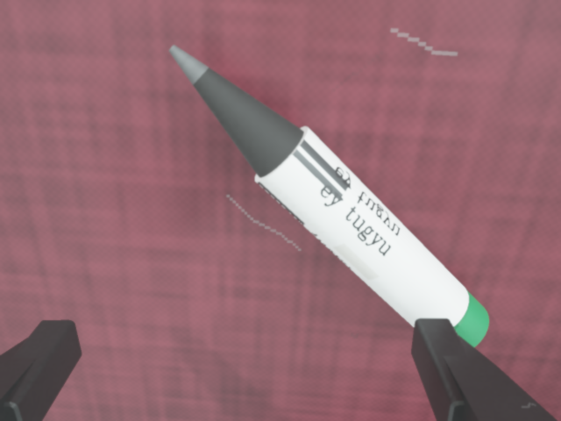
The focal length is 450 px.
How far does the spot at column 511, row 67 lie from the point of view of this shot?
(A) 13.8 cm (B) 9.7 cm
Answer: B
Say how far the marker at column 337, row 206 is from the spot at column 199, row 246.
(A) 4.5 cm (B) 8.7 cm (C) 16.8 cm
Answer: A
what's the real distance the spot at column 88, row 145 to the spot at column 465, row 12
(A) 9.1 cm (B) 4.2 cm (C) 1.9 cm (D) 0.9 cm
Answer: A
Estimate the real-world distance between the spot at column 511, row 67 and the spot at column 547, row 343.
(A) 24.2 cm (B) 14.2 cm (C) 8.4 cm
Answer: C
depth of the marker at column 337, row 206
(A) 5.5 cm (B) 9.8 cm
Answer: B
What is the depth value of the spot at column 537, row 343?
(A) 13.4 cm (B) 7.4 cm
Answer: A
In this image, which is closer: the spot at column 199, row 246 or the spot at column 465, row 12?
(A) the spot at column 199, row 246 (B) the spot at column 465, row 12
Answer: B
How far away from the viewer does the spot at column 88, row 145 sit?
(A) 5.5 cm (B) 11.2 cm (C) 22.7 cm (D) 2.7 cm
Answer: B
